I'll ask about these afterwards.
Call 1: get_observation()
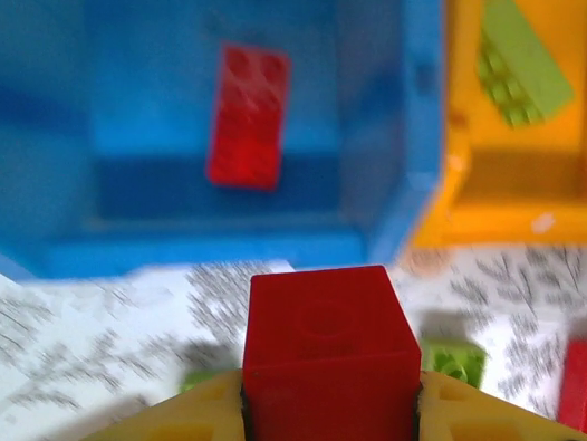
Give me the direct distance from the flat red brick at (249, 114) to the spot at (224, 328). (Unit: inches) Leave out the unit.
4.5
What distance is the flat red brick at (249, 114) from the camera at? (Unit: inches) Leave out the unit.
8.1
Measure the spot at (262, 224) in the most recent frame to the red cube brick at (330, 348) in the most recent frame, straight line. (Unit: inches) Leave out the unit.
6.2
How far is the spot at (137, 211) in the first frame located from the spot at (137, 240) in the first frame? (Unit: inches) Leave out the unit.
2.1
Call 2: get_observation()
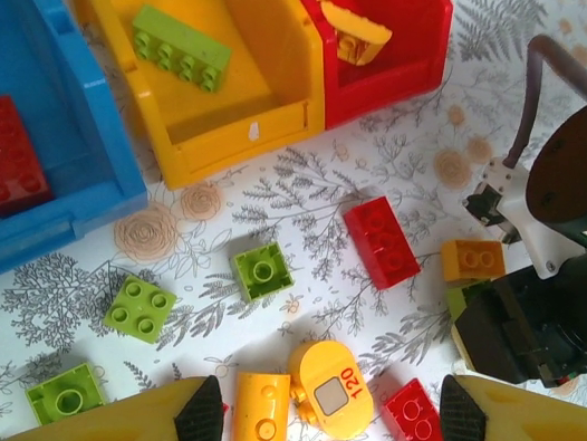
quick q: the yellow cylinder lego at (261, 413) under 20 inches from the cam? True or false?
True.
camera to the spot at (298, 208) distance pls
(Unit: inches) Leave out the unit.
13.0
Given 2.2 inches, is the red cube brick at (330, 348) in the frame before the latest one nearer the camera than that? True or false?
False.
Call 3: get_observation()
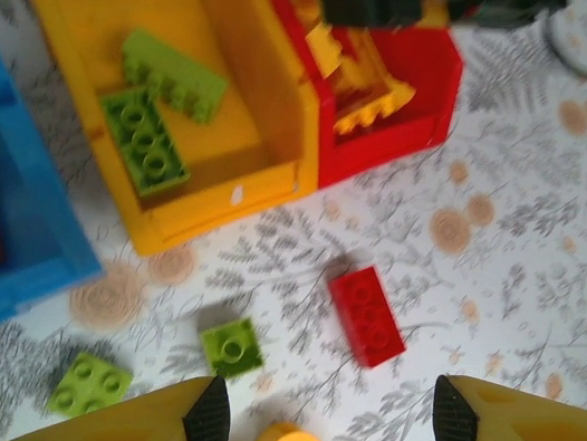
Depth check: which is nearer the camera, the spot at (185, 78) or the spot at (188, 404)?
spot at (188, 404)
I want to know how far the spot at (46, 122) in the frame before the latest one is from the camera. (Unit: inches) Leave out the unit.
11.5
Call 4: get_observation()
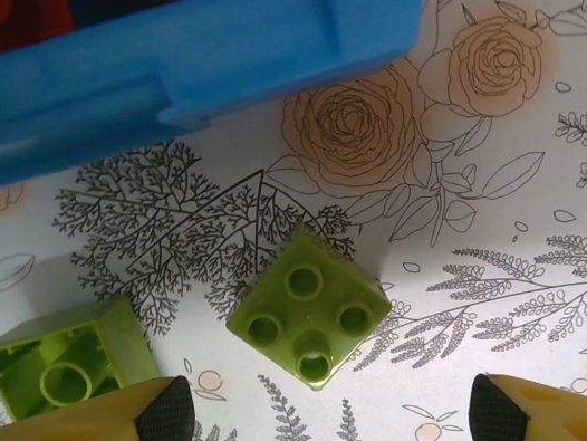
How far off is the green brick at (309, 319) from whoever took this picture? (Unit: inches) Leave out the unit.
4.4
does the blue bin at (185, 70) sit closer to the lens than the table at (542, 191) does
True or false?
True.
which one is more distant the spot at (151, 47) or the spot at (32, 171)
spot at (32, 171)
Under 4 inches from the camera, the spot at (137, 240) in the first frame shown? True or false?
False.
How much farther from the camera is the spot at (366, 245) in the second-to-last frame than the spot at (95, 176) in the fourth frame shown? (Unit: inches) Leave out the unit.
7.9
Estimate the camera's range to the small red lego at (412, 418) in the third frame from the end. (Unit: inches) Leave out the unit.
11.3
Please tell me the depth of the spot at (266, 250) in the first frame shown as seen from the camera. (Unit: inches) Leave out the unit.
7.1
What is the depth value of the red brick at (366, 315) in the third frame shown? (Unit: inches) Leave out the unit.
11.5
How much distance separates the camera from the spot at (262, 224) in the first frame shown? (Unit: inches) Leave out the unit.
9.1
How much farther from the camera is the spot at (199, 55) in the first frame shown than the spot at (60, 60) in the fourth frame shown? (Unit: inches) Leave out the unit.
6.2
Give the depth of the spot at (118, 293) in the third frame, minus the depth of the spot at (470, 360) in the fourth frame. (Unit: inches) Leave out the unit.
5.3
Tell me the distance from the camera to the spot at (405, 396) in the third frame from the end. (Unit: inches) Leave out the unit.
11.4
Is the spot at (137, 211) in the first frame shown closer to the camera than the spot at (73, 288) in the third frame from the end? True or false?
True.
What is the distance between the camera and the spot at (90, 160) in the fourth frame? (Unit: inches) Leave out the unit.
4.0
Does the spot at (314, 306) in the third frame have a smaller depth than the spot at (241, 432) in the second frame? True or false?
False.
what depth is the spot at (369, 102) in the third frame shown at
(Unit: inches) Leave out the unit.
11.8
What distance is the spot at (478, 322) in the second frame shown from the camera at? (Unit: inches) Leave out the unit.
10.7
